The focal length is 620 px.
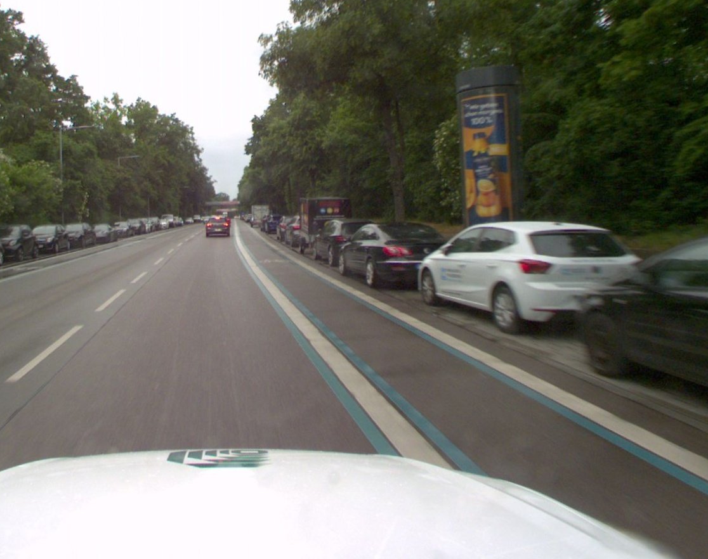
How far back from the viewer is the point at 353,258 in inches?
609

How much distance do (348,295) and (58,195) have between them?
34035mm

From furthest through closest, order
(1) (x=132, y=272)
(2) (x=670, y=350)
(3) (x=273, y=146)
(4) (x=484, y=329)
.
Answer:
(3) (x=273, y=146)
(1) (x=132, y=272)
(4) (x=484, y=329)
(2) (x=670, y=350)

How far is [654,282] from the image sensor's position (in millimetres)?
6065

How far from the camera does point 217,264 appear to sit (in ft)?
63.1

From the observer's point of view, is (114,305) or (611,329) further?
(114,305)

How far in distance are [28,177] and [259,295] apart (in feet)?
90.4

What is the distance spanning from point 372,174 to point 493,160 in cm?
2866

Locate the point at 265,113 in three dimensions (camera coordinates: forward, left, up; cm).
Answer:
(6616, 1002, 1803)

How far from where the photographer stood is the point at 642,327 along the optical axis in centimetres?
606

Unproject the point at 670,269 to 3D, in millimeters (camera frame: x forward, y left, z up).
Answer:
(5867, -2494, 123)

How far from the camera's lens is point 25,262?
21770mm

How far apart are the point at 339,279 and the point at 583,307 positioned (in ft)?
27.3

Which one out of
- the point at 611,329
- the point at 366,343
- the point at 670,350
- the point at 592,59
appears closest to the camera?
the point at 670,350

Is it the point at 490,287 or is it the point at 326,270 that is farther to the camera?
the point at 326,270

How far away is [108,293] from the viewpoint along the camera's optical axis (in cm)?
1190

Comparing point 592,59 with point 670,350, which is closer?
point 670,350

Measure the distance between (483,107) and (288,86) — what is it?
31.7ft

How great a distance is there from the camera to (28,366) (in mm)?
5906

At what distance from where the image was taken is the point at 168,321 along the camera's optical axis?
8.71m

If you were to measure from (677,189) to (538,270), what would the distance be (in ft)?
37.3

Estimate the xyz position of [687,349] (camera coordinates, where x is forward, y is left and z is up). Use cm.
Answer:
(561, -246, -50)

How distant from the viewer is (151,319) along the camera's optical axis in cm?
877
